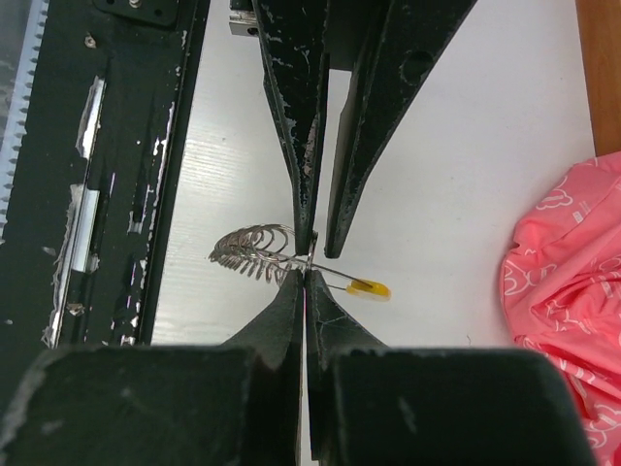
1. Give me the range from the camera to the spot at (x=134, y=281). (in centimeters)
32.4 centimeters
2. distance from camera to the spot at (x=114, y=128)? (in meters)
0.327 meters
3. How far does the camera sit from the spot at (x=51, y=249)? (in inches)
12.2 inches
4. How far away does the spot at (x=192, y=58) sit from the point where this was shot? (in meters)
0.347 meters
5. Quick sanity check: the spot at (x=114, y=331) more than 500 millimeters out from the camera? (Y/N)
N
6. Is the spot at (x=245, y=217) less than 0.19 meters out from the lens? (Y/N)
N
